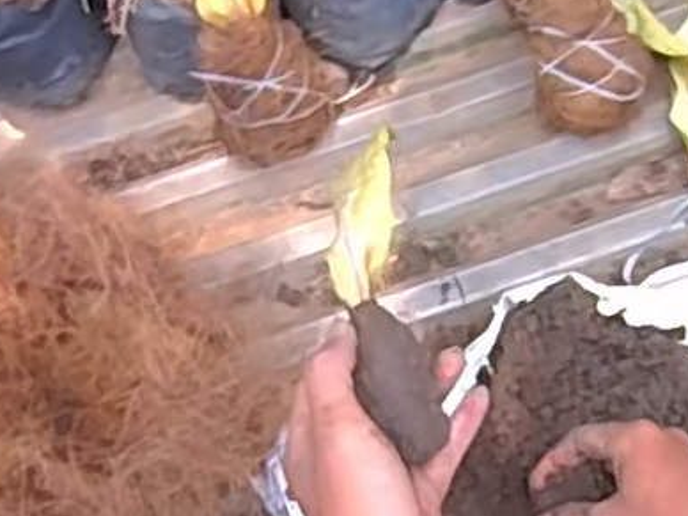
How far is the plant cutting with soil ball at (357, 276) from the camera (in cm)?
53.0
